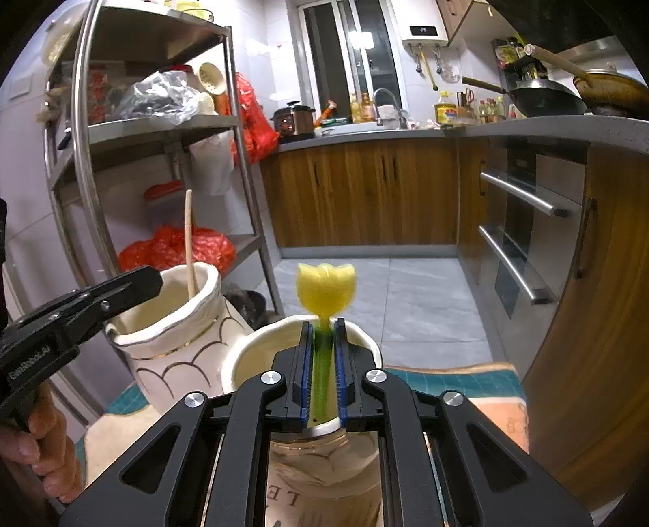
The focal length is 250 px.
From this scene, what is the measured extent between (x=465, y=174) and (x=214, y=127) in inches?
45.61

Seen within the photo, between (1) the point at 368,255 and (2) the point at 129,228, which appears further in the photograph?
(1) the point at 368,255

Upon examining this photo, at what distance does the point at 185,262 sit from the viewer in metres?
0.555

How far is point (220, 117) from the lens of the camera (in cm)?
59.7

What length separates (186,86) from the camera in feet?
1.432

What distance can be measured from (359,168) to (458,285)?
85.6cm

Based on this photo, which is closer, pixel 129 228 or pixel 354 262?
pixel 129 228

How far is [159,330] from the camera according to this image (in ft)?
0.308

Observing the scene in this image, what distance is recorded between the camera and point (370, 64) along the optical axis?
5.021ft

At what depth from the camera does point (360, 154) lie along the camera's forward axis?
4.303 feet

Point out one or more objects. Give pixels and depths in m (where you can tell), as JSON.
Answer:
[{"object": "stick", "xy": [189, 243]}, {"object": "yellow tulip-topped utensil", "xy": [325, 286]}, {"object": "printed cloth", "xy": [503, 389], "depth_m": 0.175}, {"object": "grey tiled floor", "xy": [406, 300], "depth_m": 1.176}]

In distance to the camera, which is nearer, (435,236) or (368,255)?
(435,236)

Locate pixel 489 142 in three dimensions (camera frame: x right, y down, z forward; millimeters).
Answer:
(600, -459, 679)

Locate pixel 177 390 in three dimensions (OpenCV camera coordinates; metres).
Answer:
(-0.077, 0.064, 0.103)

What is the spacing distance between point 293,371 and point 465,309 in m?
1.163

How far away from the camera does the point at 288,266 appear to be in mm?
1697

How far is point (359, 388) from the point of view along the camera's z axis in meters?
0.076

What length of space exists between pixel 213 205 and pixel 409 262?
1.170 metres
